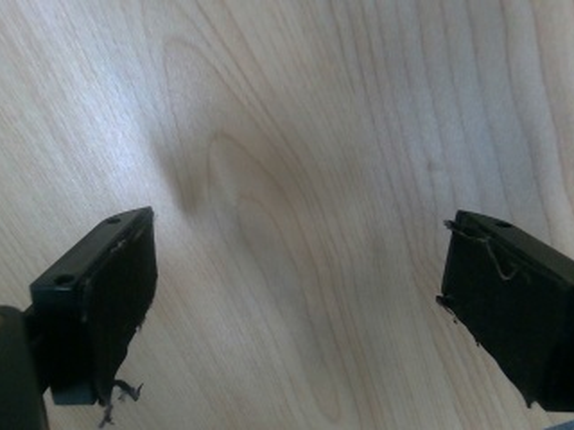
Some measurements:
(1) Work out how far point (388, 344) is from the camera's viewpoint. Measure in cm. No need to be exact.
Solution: 15 centimeters.
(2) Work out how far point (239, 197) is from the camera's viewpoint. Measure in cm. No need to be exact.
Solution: 13 centimeters.
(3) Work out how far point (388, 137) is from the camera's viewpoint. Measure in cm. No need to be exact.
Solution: 13 centimeters.
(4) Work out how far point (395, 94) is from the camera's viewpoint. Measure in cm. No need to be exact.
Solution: 12 centimeters.
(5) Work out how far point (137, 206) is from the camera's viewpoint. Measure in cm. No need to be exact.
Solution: 12 centimeters.
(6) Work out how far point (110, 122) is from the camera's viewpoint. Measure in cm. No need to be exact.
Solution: 11 centimeters.
